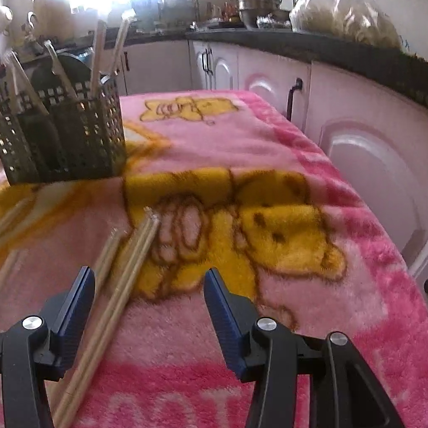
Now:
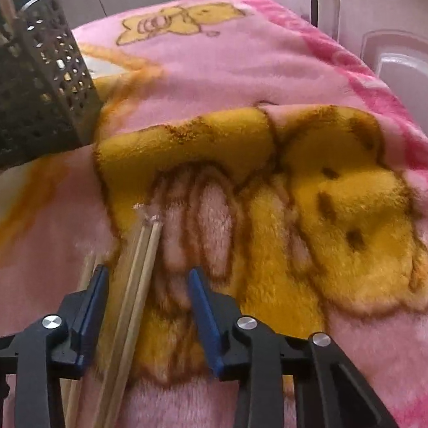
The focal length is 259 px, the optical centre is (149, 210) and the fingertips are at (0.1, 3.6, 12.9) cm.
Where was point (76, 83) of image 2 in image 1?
[117, 138]
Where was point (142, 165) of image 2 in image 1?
[152, 191]
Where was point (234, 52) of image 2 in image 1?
[222, 137]
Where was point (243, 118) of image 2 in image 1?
[216, 172]
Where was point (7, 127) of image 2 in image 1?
[65, 154]
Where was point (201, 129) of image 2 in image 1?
[190, 176]
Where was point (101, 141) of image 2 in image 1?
[127, 176]
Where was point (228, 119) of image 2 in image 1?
[207, 172]
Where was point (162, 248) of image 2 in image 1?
[158, 232]
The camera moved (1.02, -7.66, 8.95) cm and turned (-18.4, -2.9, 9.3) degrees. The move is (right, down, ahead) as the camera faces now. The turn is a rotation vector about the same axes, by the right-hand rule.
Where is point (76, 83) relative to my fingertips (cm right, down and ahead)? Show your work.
In image 1: (117, 138)
Lens distortion: too large to triangulate
Depth ≈ 18.3 cm
Right of the camera ≈ -5.8 cm
Down from the camera ≈ -10.2 cm
From the fingertips = (right, down, depth) - fingertips = (-5.8, -10.2, 18.3) - (0.1, 3.6, 12.9) = (-5.9, -13.8, 5.4) cm
If I closed now, would that point be between the fingertips? no
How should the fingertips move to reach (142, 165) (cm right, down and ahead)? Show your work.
In image 1: (152, 191)
Lens distortion: small
Without the rotation = (152, 191) rotated by (18.4, 2.9, -9.3) degrees = (155, 101)
Parallax in y = 101 - 165 = -64 px
Pixels from centre = 101 - 210 = -109 px
Depth = (focal length * move down - pixels from centre * move ahead) / parallax = (259 * (-7.66) - (-109) * 8.95) / (-64) = (-1983.94 - (-975.55)) / (-64) = -1008.39 / (-64) = 15.8 cm
Right of the camera = (x - centre x) * depth / focal length = (142 - 149) * 15.8 / 259 = -0.4 cm
Down from the camera = (y - centre y) * depth / focal length = (165 - 210) * 15.8 / 259 = -2.7 cm
From the fingertips = (right, down, depth) - fingertips = (-0.4, -2.7, 15.8) - (0.1, 3.6, 12.9) = (-0.5, -6.3, 2.9) cm
If I closed now, would that point be between the fingertips? no
